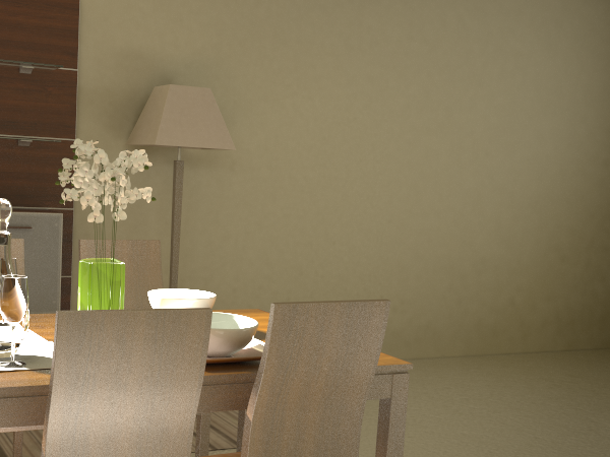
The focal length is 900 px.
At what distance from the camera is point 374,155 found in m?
6.37

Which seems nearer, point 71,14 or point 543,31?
point 71,14

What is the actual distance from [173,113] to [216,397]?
2962mm

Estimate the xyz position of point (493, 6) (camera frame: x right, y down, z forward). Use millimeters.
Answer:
(1357, -1603, 6780)

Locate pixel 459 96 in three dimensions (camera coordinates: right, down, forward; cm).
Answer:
(111, -94, 670)

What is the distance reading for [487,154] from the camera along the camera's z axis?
6875mm

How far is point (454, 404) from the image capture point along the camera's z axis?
5431 mm

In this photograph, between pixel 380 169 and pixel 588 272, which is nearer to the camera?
pixel 380 169

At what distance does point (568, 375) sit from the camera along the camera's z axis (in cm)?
653

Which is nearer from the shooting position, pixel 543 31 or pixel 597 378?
pixel 597 378

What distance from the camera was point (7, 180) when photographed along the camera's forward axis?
507 centimetres

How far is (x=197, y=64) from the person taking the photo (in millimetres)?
5651

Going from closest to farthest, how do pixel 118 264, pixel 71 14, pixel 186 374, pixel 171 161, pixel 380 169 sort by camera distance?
pixel 186 374 → pixel 118 264 → pixel 71 14 → pixel 171 161 → pixel 380 169

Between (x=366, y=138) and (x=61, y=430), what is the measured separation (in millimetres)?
4619

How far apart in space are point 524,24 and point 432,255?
1.85 metres

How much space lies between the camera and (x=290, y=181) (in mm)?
6053

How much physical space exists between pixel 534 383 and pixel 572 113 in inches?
90.0

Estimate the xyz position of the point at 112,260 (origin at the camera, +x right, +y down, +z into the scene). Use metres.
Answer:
(-0.59, 0.10, 2.71)

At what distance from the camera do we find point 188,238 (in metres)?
5.71

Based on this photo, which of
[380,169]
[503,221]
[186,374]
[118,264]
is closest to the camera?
[186,374]

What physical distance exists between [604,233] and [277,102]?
3192mm

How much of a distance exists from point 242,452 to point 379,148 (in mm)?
4316

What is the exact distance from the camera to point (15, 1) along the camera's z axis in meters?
5.02
